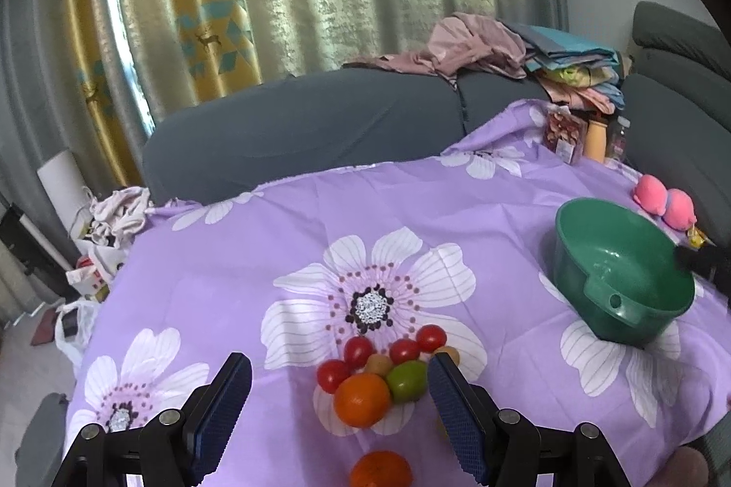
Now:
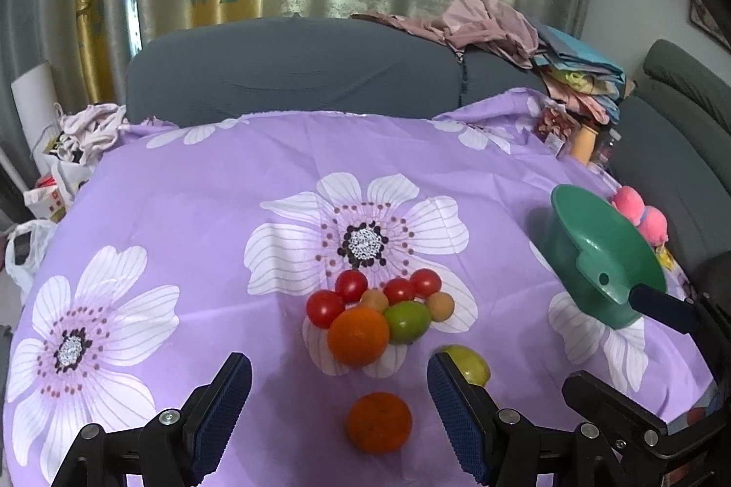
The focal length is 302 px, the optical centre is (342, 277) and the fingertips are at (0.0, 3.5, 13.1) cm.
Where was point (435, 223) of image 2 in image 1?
[439, 274]
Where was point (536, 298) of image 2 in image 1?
[546, 335]
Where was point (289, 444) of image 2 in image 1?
out of view
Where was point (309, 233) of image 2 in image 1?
[318, 305]
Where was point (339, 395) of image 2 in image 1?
[347, 454]
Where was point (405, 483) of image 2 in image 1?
out of view
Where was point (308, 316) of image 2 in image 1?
[319, 384]
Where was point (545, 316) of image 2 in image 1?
[557, 352]
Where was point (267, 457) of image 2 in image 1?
out of view
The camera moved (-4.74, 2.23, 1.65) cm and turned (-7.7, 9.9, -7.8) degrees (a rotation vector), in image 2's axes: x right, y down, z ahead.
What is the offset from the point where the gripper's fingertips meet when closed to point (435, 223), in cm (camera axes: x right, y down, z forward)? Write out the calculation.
Same point in image 1: (439, 274)
Lens distortion: small
With the camera's turn undone = (439, 274) rotated by (7.7, -9.9, 7.8) degrees = (387, 243)
Parallax in x = 387 - 435 = -48 px
Pixels from centre = 387 - 342 = 45 px
Depth = (focal length * move right - pixels from centre * move ahead) / parallax = (302 * (-4.74) - 45 * 1.65) / (-48) = (-1431.48 - 74.25) / (-48) = -1505.73 / (-48) = 31.4 cm
Right of the camera ≈ 10.1 cm
Down from the camera ≈ -5.8 cm
From the fingertips = (right, down, depth) - fingertips = (10.1, -5.8, 31.4) - (0.0, 3.5, 13.1) = (10.1, -9.3, 18.3) cm
Would the fingertips close on that exact spot? no
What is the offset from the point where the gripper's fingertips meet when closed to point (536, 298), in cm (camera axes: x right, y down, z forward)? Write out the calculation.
Same point in image 1: (546, 335)
Lens distortion: significant, but it mostly cancels in the depth
With the camera's turn undone = (546, 335) rotated by (7.7, -9.9, 7.8) degrees = (468, 311)
Parallax in x = 468 - 536 = -68 px
Pixels from centre = 468 - 342 = 126 px
Depth = (focal length * move right - pixels from centre * move ahead) / parallax = (302 * (-4.74) - 126 * 1.65) / (-68) = (-1431.48 - 207.9) / (-68) = -1639.38 / (-68) = 24.1 cm
Right of the camera ≈ 18.1 cm
Down from the camera ≈ 2.0 cm
From the fingertips = (right, down, depth) - fingertips = (18.1, 2.0, 24.1) - (0.0, 3.5, 13.1) = (18.1, -1.5, 11.0) cm
Would the fingertips close on that exact spot? no
